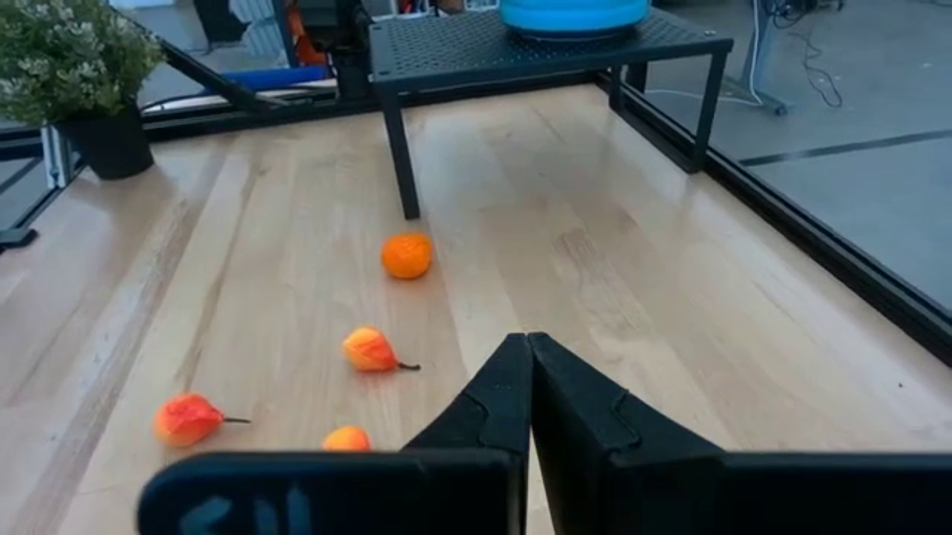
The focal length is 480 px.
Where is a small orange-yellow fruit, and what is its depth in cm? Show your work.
Pixel: (408, 247)
Endpoints: (381, 255), (430, 255)
Apparent size = 430 - 381 = 49 px
Physical size ≈ 4.0 cm
Depth = focal length · physical size / apparent size = 480 · 4.0 / 49 = 39.2 cm
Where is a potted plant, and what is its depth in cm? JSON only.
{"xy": [81, 57], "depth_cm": 48.0}
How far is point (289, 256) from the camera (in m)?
0.441
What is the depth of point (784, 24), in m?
2.755
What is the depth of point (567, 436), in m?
0.072
